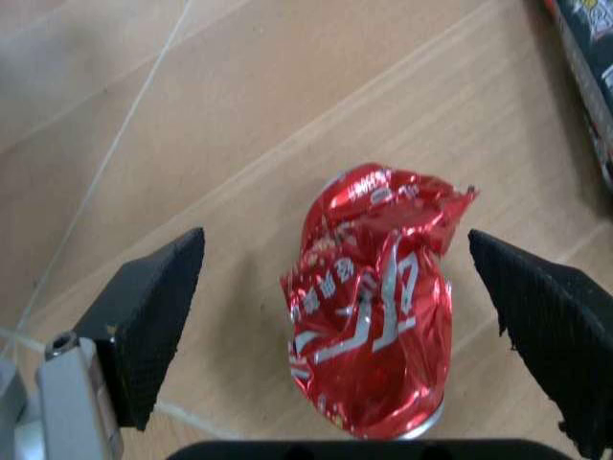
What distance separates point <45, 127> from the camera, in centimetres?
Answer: 27.7cm
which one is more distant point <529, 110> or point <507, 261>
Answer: point <529, 110>
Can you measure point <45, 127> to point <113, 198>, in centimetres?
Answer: 11.0cm
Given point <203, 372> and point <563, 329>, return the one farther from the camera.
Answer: point <203, 372>
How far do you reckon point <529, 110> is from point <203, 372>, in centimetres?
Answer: 24.4cm
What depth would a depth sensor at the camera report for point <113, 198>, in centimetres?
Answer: 23.5cm
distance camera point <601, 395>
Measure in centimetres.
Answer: 6.9cm
